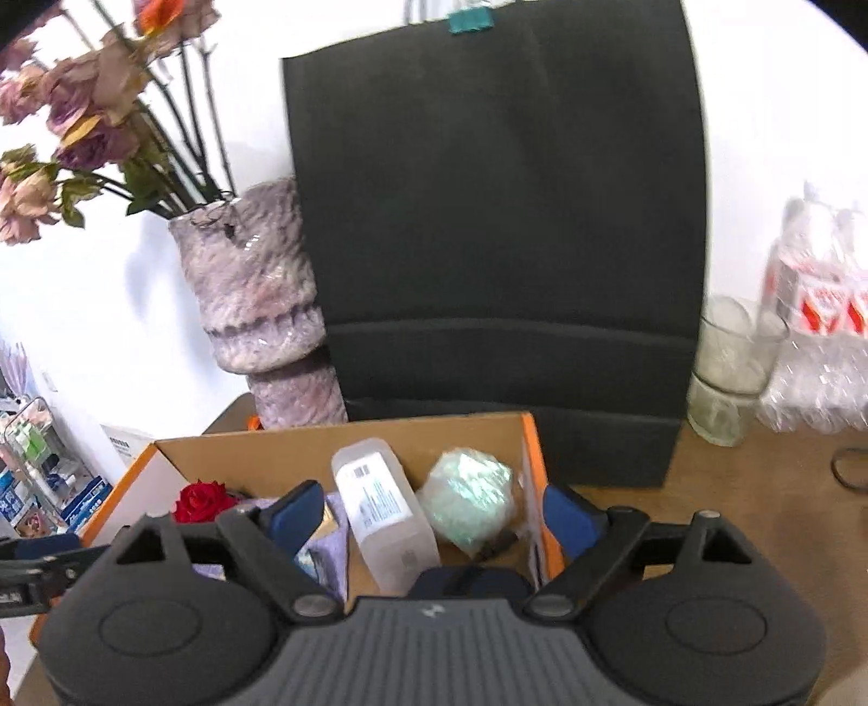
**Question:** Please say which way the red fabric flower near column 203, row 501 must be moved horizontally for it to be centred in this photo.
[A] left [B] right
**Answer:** [B]

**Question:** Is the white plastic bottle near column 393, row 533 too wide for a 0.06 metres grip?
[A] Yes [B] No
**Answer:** [B]

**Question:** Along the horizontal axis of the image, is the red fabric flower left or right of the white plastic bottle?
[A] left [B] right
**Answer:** [A]

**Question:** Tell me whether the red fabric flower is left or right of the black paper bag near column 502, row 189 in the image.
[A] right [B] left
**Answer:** [B]

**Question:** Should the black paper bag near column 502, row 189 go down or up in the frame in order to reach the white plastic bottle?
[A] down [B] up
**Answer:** [A]

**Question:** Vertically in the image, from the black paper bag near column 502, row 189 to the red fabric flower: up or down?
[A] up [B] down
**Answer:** [B]

